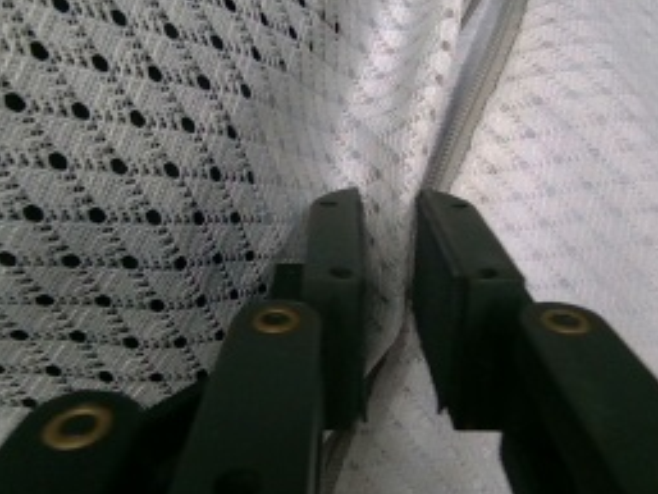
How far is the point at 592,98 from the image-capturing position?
12.3cm

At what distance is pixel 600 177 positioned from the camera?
0.122m

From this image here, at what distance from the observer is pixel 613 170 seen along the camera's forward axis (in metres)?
0.122

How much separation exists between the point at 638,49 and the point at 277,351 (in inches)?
4.54

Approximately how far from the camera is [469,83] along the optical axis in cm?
11.0

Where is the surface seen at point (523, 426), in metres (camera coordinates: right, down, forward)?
(0.026, 0.024, 0.074)

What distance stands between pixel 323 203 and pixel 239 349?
0.047 meters

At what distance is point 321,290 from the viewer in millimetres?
81

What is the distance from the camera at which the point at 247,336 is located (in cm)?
7.2

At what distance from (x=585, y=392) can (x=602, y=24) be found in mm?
102

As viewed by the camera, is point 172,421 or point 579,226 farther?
point 579,226

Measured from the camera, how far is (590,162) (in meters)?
0.122

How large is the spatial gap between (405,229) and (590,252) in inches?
1.86

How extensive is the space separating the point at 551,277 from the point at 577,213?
0.061 ft

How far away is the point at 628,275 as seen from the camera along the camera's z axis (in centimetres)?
12.2

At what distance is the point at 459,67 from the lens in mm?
110

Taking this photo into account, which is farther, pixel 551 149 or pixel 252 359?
pixel 551 149

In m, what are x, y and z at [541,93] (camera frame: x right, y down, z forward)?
(0.048, -0.035, 0.123)

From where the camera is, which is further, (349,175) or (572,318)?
(349,175)

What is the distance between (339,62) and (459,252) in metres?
0.050

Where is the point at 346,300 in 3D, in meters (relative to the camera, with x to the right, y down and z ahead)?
(0.003, 0.008, 0.081)
